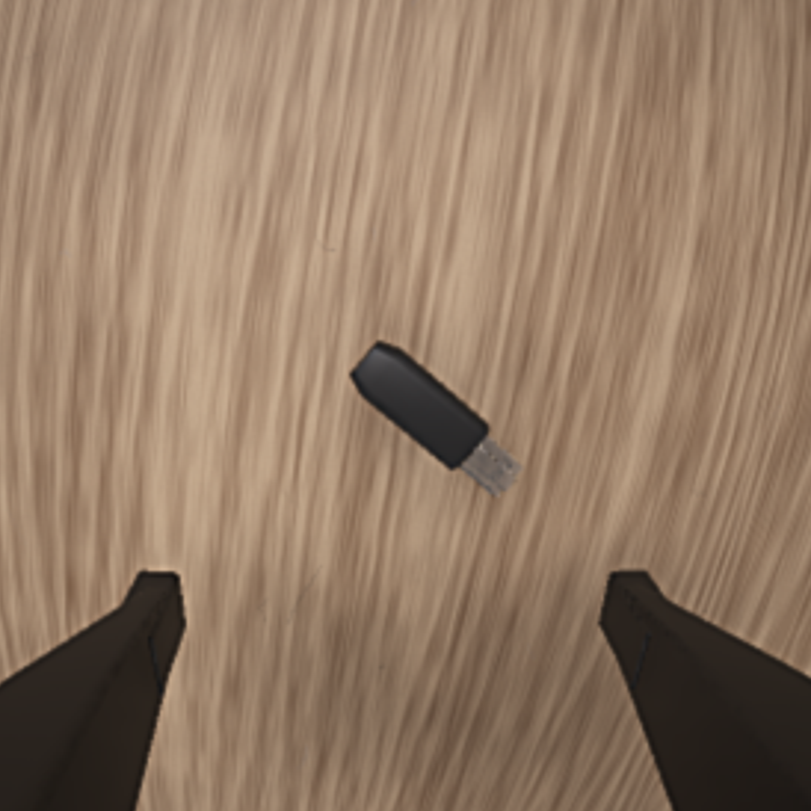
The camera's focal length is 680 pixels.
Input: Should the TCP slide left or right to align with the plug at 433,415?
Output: Should be right.
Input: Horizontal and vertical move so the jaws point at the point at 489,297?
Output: Move 2.8 centimetres right and 5.6 centimetres up to align with the point at 489,297.
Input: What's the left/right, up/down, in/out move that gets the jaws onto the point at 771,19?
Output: Approximately 12.0 centimetres right, 14.9 centimetres up and 6.7 centimetres forward.
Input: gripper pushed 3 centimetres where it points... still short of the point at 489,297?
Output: yes
